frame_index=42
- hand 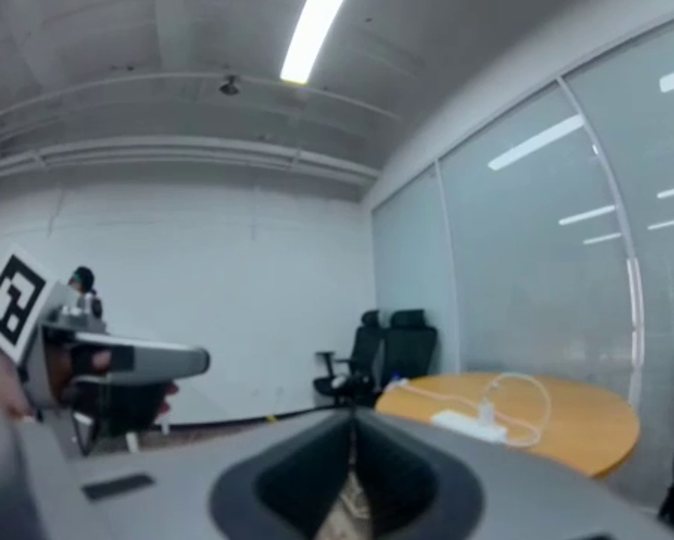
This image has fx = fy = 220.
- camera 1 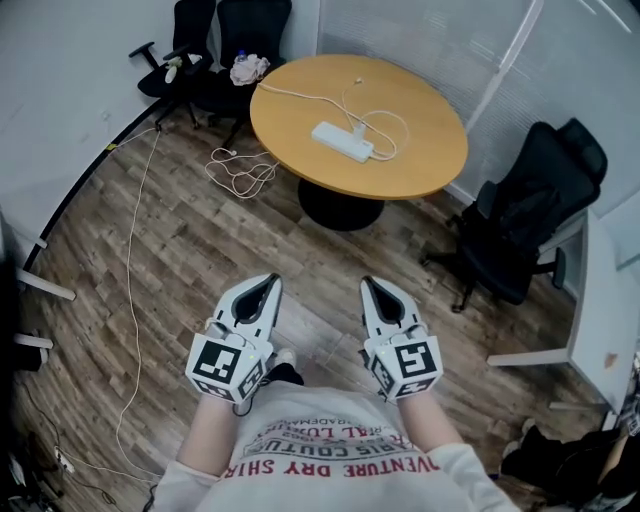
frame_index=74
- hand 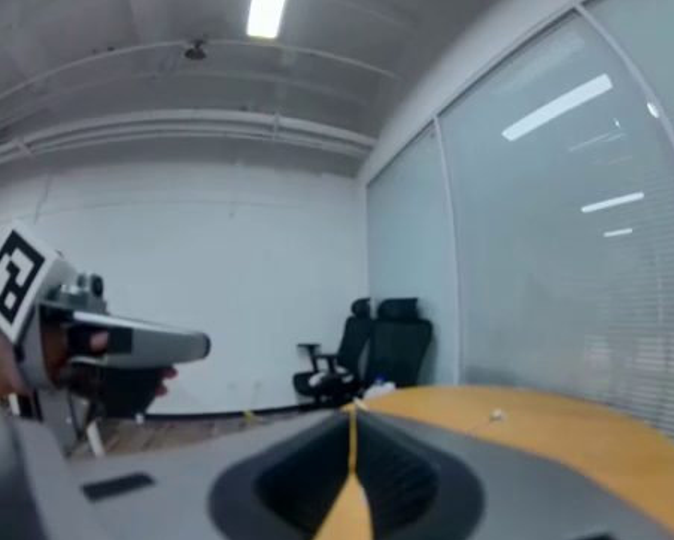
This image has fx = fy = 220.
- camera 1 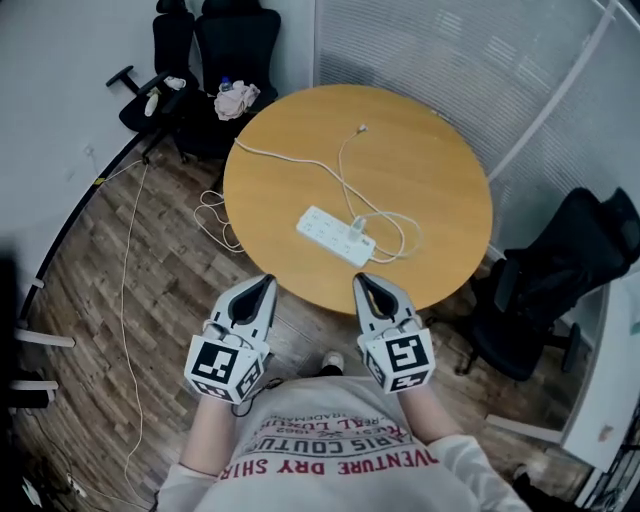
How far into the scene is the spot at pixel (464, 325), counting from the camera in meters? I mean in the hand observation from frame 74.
1.04 m.
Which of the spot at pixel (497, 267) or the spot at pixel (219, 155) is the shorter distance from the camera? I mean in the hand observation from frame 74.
The spot at pixel (497, 267).
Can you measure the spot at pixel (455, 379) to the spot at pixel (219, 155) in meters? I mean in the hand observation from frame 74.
2.84 m.
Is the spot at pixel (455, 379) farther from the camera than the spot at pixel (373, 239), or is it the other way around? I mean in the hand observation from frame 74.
The spot at pixel (373, 239).
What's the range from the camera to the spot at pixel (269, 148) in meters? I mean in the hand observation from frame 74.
2.32 m.
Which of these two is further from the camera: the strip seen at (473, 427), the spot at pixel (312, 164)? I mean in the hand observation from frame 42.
The spot at pixel (312, 164).
